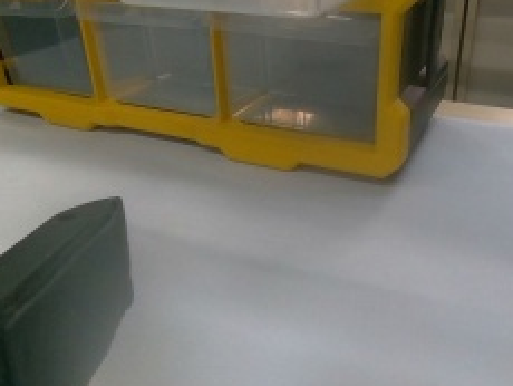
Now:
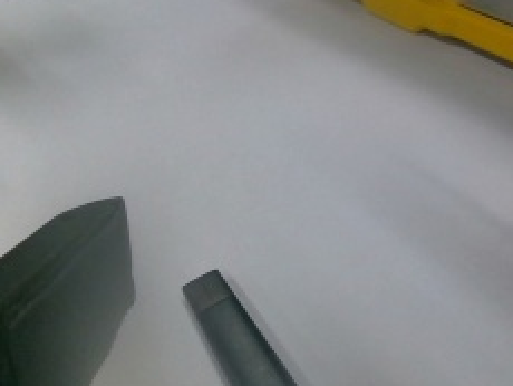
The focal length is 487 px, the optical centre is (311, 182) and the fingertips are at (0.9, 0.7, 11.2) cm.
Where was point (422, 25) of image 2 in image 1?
[91, 122]
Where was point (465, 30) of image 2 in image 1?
[122, 118]
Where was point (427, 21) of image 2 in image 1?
[93, 117]
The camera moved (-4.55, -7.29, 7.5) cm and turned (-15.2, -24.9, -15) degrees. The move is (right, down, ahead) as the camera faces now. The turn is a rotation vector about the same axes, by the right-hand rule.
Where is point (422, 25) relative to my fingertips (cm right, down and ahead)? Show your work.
Same point in image 1: (91, 122)
Lens distortion: small
Without the rotation = (91, 122) rotated by (15.2, 24.9, 15) degrees = (347, -35)
Parallax in x = 347 - 422 = -75 px
Pixels from centre = 347 - 311 = 36 px
Depth = (focal length * move right - pixels from centre * move ahead) / parallax = (487 * (-4.55) - 36 * 7.5) / (-75) = (-2215.85 - 270) / (-75) = -2485.85 / (-75) = 33.1 cm
Right of the camera = (x - centre x) * depth / focal length = (422 - 311) * 33.1 / 487 = 7.5 cm
Down from the camera = (y - centre y) * depth / focal length = (25 - 182) * 33.1 / 487 = -10.7 cm
Offset = (right, down, depth) - fingertips = (7.5, -10.7, 33.1) - (0.9, 0.7, 11.2) = (6.6, -11.4, 21.9) cm
Would closing now pinch that exact spot? no
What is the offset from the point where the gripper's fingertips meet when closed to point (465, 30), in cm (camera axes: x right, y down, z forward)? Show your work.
Same point in image 1: (122, 118)
Lens distortion: small
Without the rotation = (122, 118) rotated by (15.2, 24.9, 15) degrees = (376, -35)
Parallax in x = 376 - 465 = -89 px
Pixels from centre = 376 - 311 = 65 px
Depth = (focal length * move right - pixels from centre * move ahead) / parallax = (487 * (-4.55) - 65 * 7.5) / (-89) = (-2215.85 - 487.5) / (-89) = -2703.35 / (-89) = 30.4 cm
Right of the camera = (x - centre x) * depth / focal length = (465 - 311) * 30.4 / 487 = 9.6 cm
Down from the camera = (y - centre y) * depth / focal length = (30 - 182) * 30.4 / 487 = -9.5 cm
Offset = (right, down, depth) - fingertips = (9.6, -9.5, 30.4) - (0.9, 0.7, 11.2) = (8.7, -10.2, 19.2) cm
Would closing now pinch that exact spot? no
